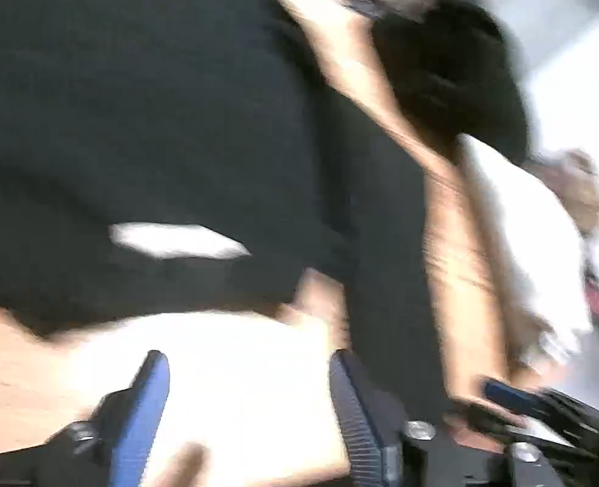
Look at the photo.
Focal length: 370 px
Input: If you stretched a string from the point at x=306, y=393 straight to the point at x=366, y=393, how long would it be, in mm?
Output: 118 mm
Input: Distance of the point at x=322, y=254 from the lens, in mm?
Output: 246 mm
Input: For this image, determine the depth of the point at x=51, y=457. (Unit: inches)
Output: 2.1 in
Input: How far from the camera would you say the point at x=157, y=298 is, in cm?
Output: 17.9 cm
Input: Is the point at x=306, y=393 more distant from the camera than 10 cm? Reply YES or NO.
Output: YES
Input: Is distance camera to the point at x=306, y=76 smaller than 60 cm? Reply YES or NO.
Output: YES
